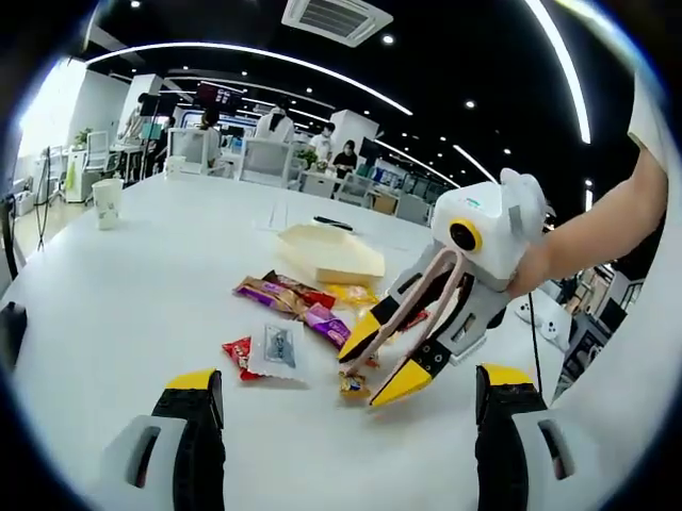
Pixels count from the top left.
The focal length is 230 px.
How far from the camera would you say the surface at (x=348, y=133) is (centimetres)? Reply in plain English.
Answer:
The camera is separated from the surface at (x=348, y=133) by 432.3 centimetres.
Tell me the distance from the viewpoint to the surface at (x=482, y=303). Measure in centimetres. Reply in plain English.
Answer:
The surface at (x=482, y=303) sits 14.9 centimetres from the camera.
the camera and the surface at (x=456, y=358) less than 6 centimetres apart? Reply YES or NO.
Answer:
NO
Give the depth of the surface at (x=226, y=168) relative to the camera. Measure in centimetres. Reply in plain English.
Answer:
In this image, the depth of the surface at (x=226, y=168) is roughly 187.2 centimetres.
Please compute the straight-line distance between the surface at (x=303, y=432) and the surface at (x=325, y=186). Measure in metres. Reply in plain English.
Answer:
The vector from the surface at (x=303, y=432) to the surface at (x=325, y=186) has a length of 2.947 metres.
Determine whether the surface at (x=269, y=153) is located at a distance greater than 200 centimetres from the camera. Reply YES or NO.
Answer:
NO
